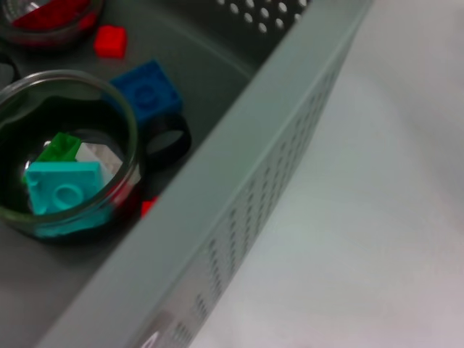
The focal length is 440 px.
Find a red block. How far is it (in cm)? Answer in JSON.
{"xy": [110, 43], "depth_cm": 26.1}
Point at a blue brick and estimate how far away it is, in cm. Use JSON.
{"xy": [146, 86], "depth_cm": 24.6}
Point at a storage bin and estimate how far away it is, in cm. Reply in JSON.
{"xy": [254, 65], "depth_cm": 26.3}
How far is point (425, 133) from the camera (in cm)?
25.8
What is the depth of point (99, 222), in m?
0.196
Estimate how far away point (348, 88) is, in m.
0.270
